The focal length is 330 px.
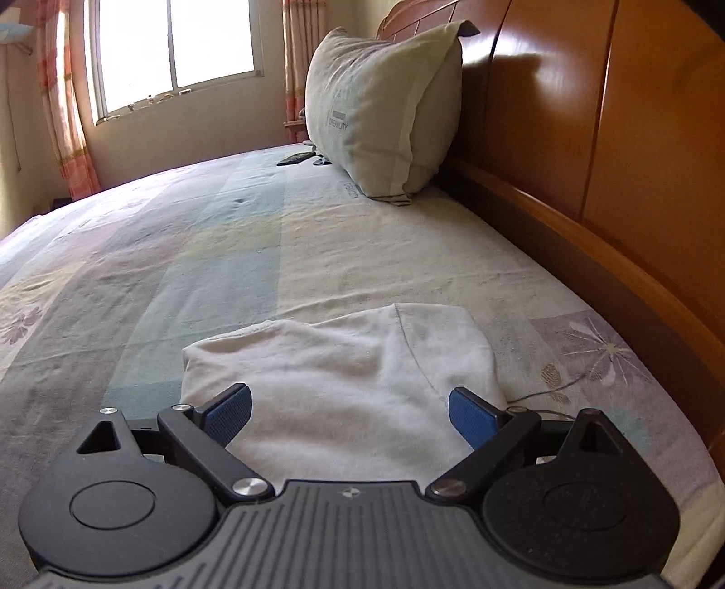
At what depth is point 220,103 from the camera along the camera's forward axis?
195.1cm

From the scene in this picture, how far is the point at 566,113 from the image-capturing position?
295mm

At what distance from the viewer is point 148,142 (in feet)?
6.464

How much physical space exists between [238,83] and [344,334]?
2.456 metres

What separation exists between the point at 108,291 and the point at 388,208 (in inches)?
18.28

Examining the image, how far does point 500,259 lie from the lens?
1.274 ft

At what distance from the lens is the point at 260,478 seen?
0.204 feet

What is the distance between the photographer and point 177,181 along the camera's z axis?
1028mm

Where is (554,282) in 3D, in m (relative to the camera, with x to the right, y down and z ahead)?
(0.237, -0.034, 0.342)

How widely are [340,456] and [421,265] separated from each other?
10.54 inches

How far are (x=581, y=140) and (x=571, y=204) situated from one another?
80mm

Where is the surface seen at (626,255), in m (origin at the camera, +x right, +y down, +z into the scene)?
(0.272, -0.055, 0.248)

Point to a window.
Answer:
(171, 50)

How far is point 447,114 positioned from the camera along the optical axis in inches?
18.85

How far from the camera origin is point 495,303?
316 mm

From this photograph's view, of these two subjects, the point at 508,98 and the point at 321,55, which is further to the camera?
the point at 321,55

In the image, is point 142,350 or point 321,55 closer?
point 142,350

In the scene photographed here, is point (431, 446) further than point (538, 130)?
No
